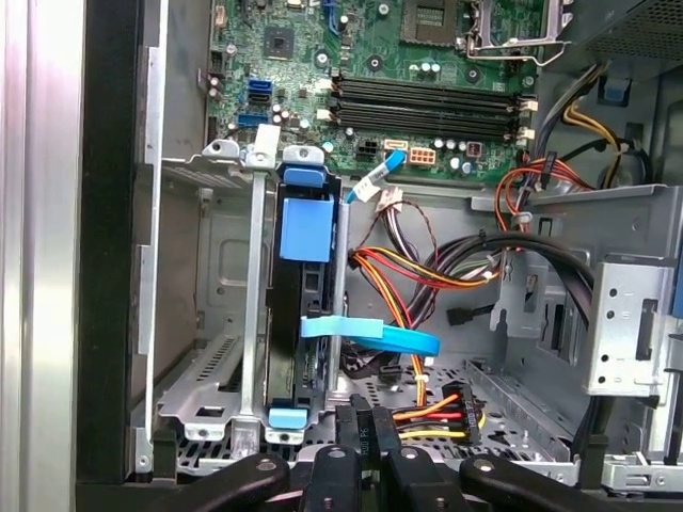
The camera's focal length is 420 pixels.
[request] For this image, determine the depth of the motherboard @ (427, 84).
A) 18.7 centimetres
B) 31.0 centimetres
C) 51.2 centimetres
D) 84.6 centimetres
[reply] B)
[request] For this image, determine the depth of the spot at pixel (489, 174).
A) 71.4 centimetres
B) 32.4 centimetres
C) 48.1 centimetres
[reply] B)
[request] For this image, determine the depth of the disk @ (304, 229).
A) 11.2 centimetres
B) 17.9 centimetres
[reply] B)
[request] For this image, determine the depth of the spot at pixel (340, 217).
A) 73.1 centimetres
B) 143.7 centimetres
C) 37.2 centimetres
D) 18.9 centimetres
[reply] D)
